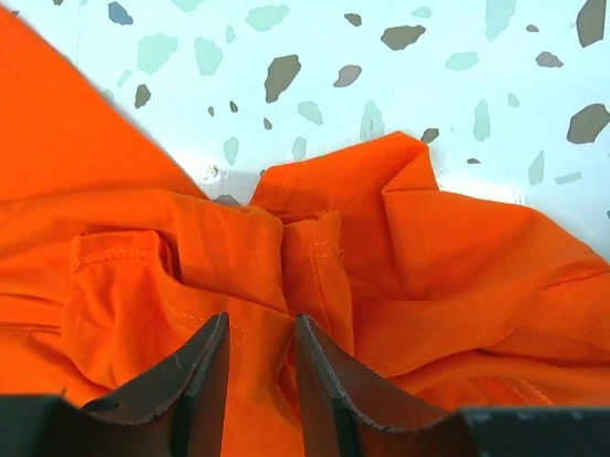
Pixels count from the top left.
> How far the fingers are from the orange t-shirt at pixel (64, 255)?
139 millimetres.
